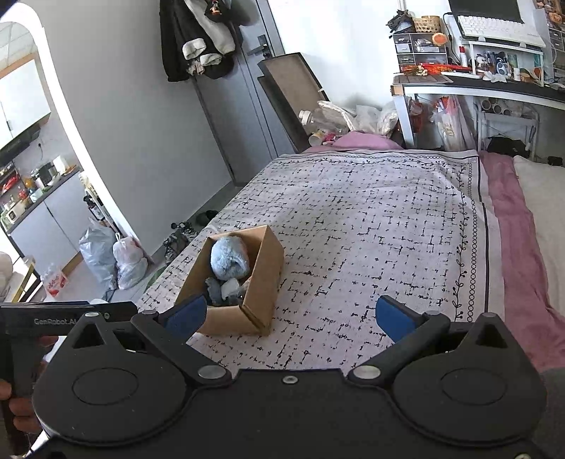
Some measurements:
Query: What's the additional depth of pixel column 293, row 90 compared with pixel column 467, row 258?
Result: 0.69 m.
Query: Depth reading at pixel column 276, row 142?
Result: 1.67 m.
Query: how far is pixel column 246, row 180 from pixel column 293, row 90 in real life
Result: 1.03 m.
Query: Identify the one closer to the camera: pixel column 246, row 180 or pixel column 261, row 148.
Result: Pixel column 261, row 148.
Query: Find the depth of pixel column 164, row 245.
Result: 1.49 m.
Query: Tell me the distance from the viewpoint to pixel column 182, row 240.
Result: 1.62 m.
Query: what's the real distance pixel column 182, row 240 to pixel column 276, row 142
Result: 0.89 m.
